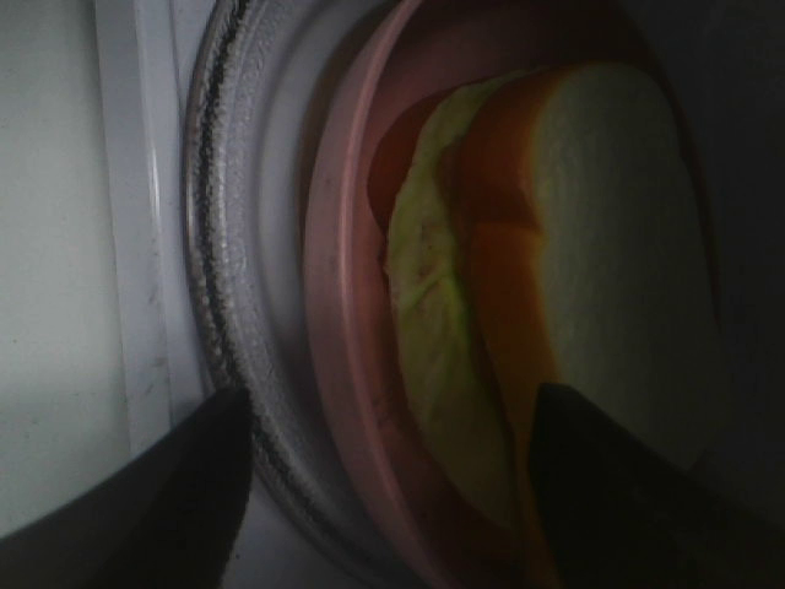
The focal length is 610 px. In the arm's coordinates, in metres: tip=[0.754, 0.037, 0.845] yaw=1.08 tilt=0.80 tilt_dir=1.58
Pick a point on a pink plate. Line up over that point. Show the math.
Pink plate: pixel (337, 308)
Spot straight below the gripper: (353, 420)
Gap right in the image: about -0.003 m
Gap up in the image: about 0.023 m
Image right, in the arm's axes = (cos(yaw), sin(yaw)) = (cos(1.08), sin(1.08)) = (0.471, 0.882)
Image up, in the arm's axes = (-sin(yaw), cos(yaw)) = (-0.882, 0.471)
Move = gap right * image right + gap up * image up = -0.003 * (0.471, 0.882) + 0.023 * (-0.882, 0.471) = (-0.022, 0.008) m
Goal = tip + move = (0.754, 0.037) + (-0.022, 0.008) = (0.732, 0.045) m
Distance to move = sqrt((-0.022)^2 + 0.008^2) = 0.023 m
Already lined up (within 0.02 m)? 0.023 >= 0.02, so no
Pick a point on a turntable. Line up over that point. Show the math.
Turntable: pixel (234, 246)
Spot straight below the gripper: (353, 420)
Gap right in the image: about -0.009 m
Gap up in the image: about 0.037 m
Image right, in the arm's axes = (cos(yaw), sin(yaw)) = (cos(1.08), sin(1.08)) = (0.471, 0.882)
Image up, in the arm's axes = (-sin(yaw), cos(yaw)) = (-0.882, 0.471)
Move = gap right * image right + gap up * image up = -0.009 * (0.471, 0.882) + 0.037 * (-0.882, 0.471) = (-0.037, 0.009) m
Goal = tip + move = (0.754, 0.037) + (-0.037, 0.009) = (0.717, 0.046) m
Distance to move = sqrt((-0.037)^2 + 0.009^2) = 0.038 m
Already lined up (within 0.02 m)? 0.038 >= 0.02, so no
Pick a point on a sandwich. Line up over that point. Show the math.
Sandwich: pixel (589, 246)
Spot straight below the gripper: (353, 420)
Gap right in the image: about 0.067 m
Gap up in the image: about 0.038 m
Image right, in the arm's axes = (cos(yaw), sin(yaw)) = (cos(1.08), sin(1.08)) = (0.471, 0.882)
Image up, in the arm's axes = (-sin(yaw), cos(yaw)) = (-0.882, 0.471)
Move = gap right * image right + gap up * image up = 0.067 * (0.471, 0.882) + 0.038 * (-0.882, 0.471) = (-0.002, 0.077) m
Goal = tip + move = (0.754, 0.037) + (-0.002, 0.077) = (0.752, 0.114) m
Distance to move = sqrt((-0.002)^2 + 0.077^2) = 0.077 m
Already lined up (within 0.02 m)? 0.077 >= 0.02, so no
